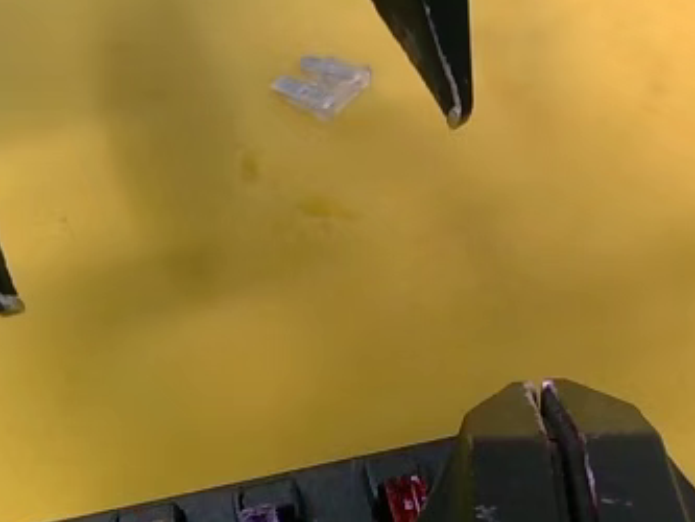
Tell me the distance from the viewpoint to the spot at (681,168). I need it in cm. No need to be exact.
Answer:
~18 centimeters
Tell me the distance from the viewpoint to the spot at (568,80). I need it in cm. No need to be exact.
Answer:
~20 centimeters
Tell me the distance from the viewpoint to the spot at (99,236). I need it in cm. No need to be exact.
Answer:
~18 centimeters
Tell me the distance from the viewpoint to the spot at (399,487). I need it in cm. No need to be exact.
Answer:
~11 centimeters
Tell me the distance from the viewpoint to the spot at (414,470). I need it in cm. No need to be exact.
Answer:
~11 centimeters
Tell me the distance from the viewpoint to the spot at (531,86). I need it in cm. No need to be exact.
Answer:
~20 centimeters
